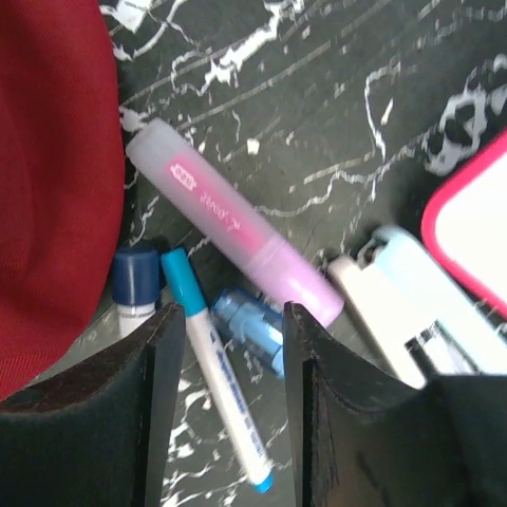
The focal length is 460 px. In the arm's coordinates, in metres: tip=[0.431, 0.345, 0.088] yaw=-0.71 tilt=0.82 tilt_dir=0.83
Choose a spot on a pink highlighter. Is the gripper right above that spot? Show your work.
Pink highlighter: at (230, 218)
Spot straight below the gripper: (231, 289)
Error right in the picture ≈ 0.000 m
Error up in the picture ≈ 0.032 m
Picture right, in the arm's axes = (cos(yaw), sin(yaw)) = (cos(-0.71), sin(-0.71)) = (0.758, -0.652)
Picture up, in the arm's axes = (-sin(yaw), cos(yaw)) = (0.652, 0.758)
Move = error right * picture right + error up * picture up = 0.000 * (0.758, -0.652) + 0.032 * (0.652, 0.758) = (0.021, 0.024) m
New position = tip + move = (0.431, 0.345) + (0.021, 0.024) = (0.452, 0.369) m
Length of the move = sqrt(0.021^2 + 0.024^2) = 0.032 m
Lined up (within 0.02 m)? 0.032 >= 0.02, so no
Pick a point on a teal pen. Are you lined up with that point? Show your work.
Teal pen: at (213, 364)
Spot straight below the gripper: (231, 289)
Error right in the picture ≈ -0.008 m
Error up in the picture ≈ -0.035 m
Picture right, in the arm's axes = (cos(yaw), sin(yaw)) = (cos(-0.71), sin(-0.71)) = (0.758, -0.652)
Picture up, in the arm's axes = (-sin(yaw), cos(yaw)) = (0.652, 0.758)
Move = error right * picture right + error up * picture up = -0.008 * (0.758, -0.652) + (-0.035) * (0.652, 0.758) = (-0.029, -0.021) m
New position = tip + move = (0.431, 0.345) + (-0.029, -0.021) = (0.402, 0.324) m
Length of the move = sqrt((-0.029)^2 + (-0.021)^2) = 0.036 m
Lined up (within 0.02 m)? 0.036 >= 0.02, so no
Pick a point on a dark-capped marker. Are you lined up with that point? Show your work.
Dark-capped marker: at (136, 280)
Spot straight below the gripper: (231, 289)
Error right in the picture ≈ -0.041 m
Error up in the picture ≈ 0.006 m
Picture right, in the arm's axes = (cos(yaw), sin(yaw)) = (cos(-0.71), sin(-0.71)) = (0.758, -0.652)
Picture up, in the arm's axes = (-sin(yaw), cos(yaw)) = (0.652, 0.758)
Move = error right * picture right + error up * picture up = -0.041 * (0.758, -0.652) + 0.006 * (0.652, 0.758) = (-0.027, 0.031) m
New position = tip + move = (0.431, 0.345) + (-0.027, 0.031) = (0.404, 0.376) m
Length of the move = sqrt((-0.027)^2 + 0.031^2) = 0.041 m
Lined up (within 0.02 m)? 0.041 >= 0.02, so no
